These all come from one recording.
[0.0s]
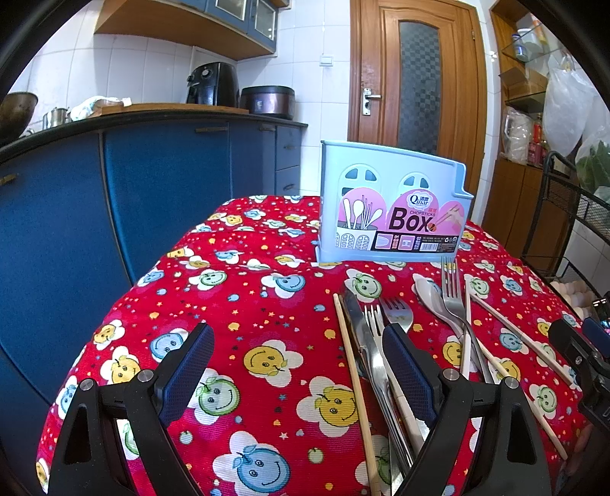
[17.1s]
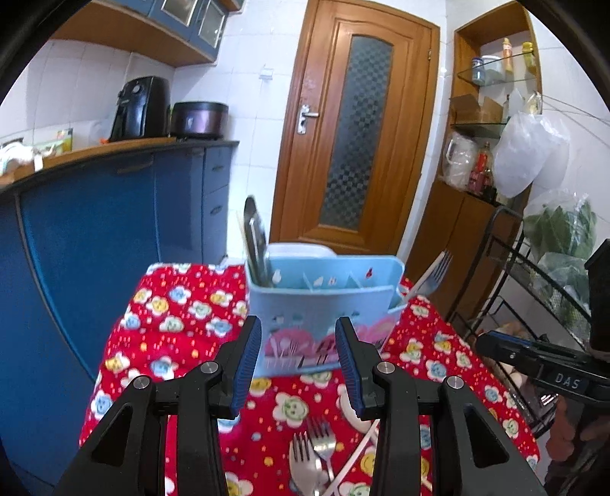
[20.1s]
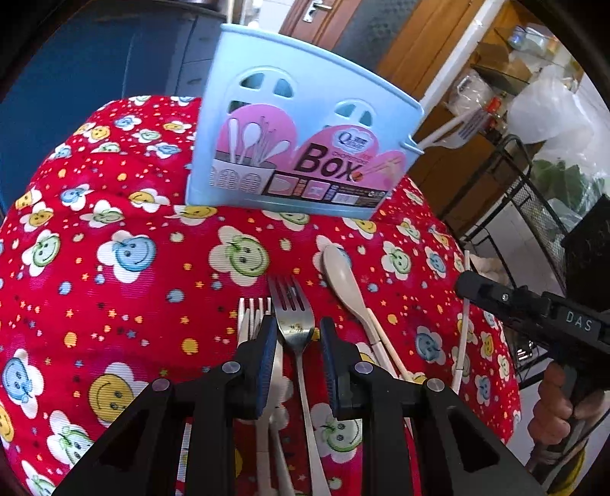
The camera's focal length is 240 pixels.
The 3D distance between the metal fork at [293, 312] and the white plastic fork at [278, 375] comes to 0.037 meters.
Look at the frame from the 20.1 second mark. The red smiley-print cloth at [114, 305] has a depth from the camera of 0.100 meters.
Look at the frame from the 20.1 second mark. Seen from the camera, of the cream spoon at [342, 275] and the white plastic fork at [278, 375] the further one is the cream spoon.
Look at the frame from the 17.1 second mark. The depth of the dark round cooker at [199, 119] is 0.917 meters.
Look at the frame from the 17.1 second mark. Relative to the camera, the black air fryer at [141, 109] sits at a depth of 0.592 meters.
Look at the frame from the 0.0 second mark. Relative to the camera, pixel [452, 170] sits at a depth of 0.204 meters.
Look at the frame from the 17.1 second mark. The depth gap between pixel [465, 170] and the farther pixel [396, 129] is 0.229 meters.
